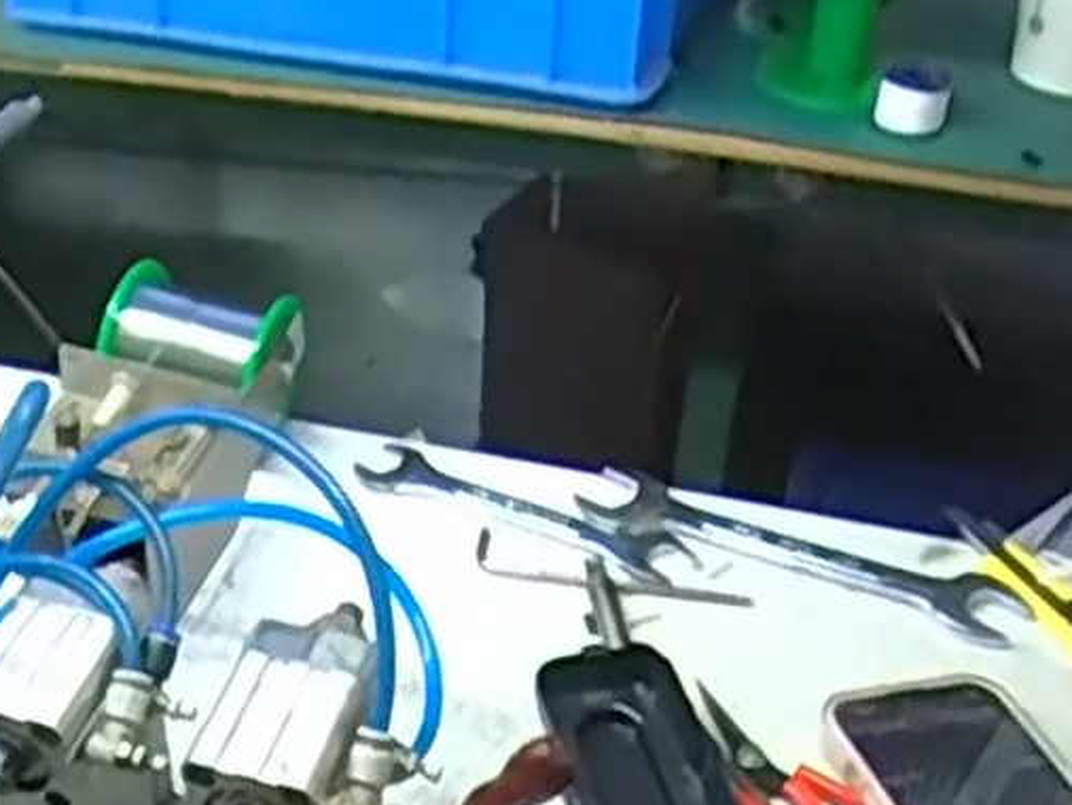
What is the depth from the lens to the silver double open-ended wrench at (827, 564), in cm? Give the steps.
Edges: (576, 505), (1008, 637)
Physical span across the view ≈ 18.8 cm
Span in pixels = √((1008 - 576)² + (637 - 505)²) = 452 px
Focal length ≈ 1530 px
Depth = focal length × physical span / span in pixels = 1530 × 18.8 / 452 = 63.6 cm
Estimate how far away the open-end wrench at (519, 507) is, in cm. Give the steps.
Edges: (393, 463), (695, 560)
Physical span across the view ≈ 13.7 cm
Span in pixels = √((695 - 393)² + (560 - 463)²) = 317 px
Depth = focal length × physical span / span in pixels = 1530 × 13.7 / 317 = 66.1 cm
